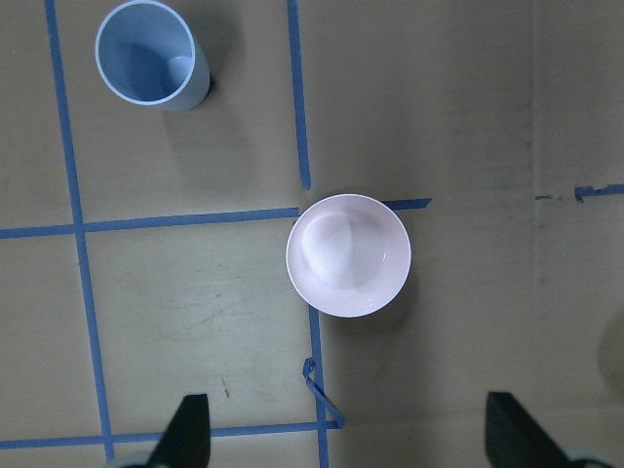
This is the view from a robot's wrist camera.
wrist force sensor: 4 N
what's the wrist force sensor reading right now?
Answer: the wrist force sensor reads 4 N.
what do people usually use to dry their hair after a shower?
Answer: a towel or a hair dryer
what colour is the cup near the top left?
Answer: the cup is blue.
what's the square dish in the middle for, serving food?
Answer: the dish is round, not square
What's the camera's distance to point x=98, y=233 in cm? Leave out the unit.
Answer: 47.4
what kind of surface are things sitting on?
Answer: they're on a flat, plain surface marked with lines of tape.
